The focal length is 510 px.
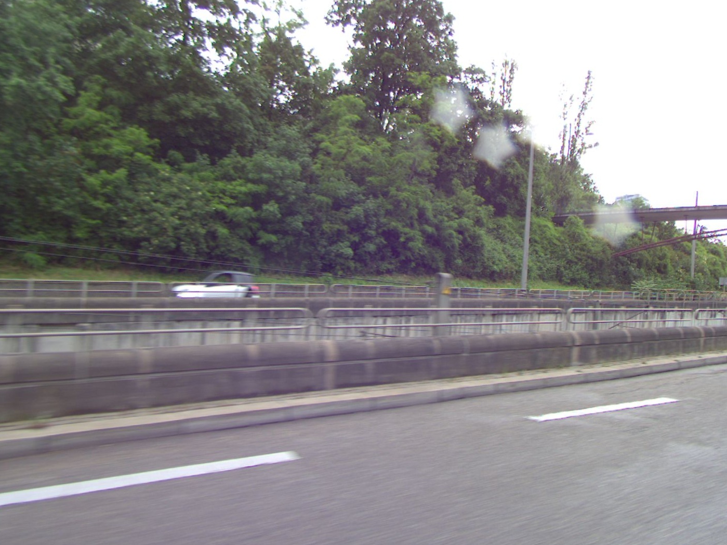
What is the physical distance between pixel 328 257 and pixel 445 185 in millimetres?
14391

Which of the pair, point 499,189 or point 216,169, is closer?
point 216,169

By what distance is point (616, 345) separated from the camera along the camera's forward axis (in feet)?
33.8

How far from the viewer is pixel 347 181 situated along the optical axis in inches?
1174

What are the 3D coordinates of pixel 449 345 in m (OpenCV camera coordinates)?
(1.32, 1.07, 7.77)

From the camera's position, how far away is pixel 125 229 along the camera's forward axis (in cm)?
2239

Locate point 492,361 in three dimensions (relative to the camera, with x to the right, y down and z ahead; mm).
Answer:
(2113, 1398, 8260)

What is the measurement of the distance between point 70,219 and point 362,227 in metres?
14.3

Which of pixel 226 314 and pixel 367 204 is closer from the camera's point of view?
pixel 226 314

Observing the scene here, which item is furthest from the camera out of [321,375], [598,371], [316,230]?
[316,230]

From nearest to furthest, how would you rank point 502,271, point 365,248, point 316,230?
point 316,230, point 365,248, point 502,271

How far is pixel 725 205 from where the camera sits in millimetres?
37454

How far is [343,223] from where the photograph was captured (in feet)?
93.7

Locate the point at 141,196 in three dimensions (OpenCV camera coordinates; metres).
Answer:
(-9.69, -3.20, 22.73)

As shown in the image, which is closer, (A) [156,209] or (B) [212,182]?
(A) [156,209]

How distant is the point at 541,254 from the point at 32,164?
1330 inches

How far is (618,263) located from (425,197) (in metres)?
24.5

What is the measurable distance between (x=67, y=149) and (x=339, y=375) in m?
19.0

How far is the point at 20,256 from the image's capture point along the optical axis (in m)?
21.2

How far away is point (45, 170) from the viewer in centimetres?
2100

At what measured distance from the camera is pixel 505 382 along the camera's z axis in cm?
760

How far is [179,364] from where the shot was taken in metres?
5.66

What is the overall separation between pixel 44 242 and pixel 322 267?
13043 millimetres
